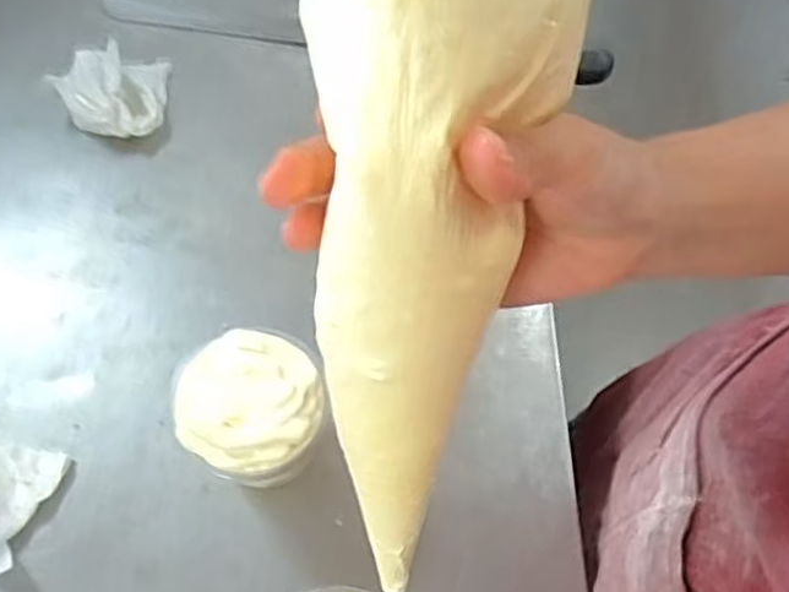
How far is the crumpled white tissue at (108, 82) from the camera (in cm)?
60.6
